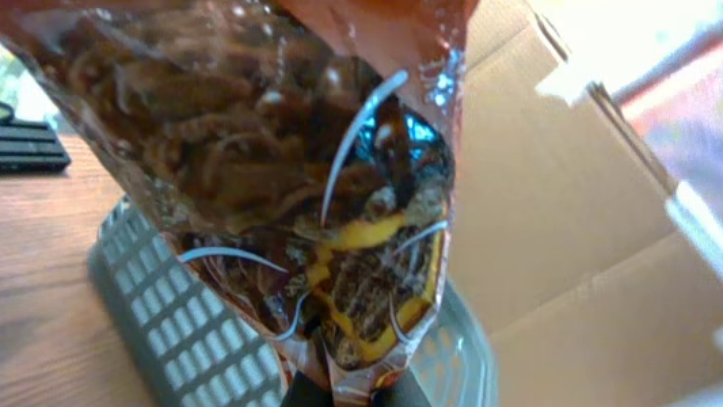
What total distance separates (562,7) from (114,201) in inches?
28.48

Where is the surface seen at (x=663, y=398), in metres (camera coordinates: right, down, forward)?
(0.461, 0.297, 0.683)

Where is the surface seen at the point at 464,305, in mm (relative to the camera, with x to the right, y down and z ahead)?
(139, 139, 600)

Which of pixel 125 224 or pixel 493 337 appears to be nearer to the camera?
pixel 125 224

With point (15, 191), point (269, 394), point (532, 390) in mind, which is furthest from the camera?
point (532, 390)

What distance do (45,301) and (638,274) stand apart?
78.0cm

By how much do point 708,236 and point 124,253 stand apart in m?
0.783

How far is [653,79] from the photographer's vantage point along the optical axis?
0.675 m

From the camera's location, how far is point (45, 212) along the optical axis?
18.36 inches

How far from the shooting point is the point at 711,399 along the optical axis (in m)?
0.663

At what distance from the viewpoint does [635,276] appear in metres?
0.687

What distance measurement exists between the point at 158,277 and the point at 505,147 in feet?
1.829

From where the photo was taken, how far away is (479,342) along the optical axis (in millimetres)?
565

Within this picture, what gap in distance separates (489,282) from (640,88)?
377 millimetres

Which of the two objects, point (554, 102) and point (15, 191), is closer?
point (15, 191)

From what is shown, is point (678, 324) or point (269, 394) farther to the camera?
point (678, 324)

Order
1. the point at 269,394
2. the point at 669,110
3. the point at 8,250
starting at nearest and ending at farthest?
the point at 269,394
the point at 8,250
the point at 669,110

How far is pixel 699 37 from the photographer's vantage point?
65.5 cm

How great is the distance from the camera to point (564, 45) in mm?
704

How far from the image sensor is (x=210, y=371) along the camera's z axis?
1.286 ft

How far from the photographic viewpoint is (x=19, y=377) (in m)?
0.354

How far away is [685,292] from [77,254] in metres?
0.825

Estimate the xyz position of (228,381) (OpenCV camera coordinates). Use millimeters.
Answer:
(-118, 159, 384)
